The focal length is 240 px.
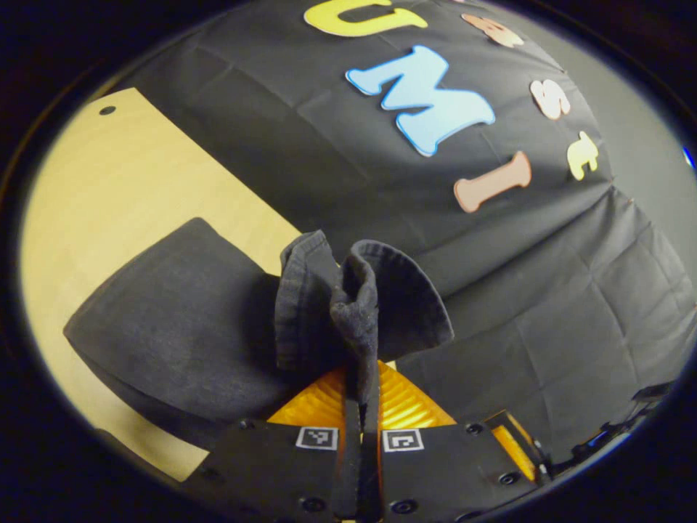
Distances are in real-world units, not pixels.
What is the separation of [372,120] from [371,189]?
258mm

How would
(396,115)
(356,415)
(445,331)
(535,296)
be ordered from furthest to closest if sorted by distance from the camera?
(535,296), (396,115), (445,331), (356,415)

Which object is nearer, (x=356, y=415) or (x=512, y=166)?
(x=356, y=415)

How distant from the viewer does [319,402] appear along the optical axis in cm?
8.5

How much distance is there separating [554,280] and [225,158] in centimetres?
142.6

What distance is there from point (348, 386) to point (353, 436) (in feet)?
0.12

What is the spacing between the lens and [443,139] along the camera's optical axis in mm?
601

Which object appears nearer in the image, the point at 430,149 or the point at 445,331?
the point at 445,331

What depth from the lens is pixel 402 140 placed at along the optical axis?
60.6cm

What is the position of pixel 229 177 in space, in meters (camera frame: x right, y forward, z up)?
(-0.316, 0.516, 0.248)

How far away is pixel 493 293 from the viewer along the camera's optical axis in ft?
2.80

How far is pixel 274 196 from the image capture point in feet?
2.37

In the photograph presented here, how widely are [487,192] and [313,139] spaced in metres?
0.64

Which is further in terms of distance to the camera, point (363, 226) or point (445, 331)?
point (363, 226)

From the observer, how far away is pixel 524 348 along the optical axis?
71.7 centimetres

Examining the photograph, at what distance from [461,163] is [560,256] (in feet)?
2.36

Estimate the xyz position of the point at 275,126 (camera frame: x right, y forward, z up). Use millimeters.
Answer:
(-226, 561, 454)

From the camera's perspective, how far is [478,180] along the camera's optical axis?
2.247 ft

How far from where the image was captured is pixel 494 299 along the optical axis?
0.85m

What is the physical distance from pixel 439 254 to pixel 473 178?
370 millimetres

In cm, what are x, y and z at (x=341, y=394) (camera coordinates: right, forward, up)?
(-0.4, 9.1, -7.0)

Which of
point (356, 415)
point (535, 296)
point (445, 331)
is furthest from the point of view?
point (535, 296)

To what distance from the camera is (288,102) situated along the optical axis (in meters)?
0.51
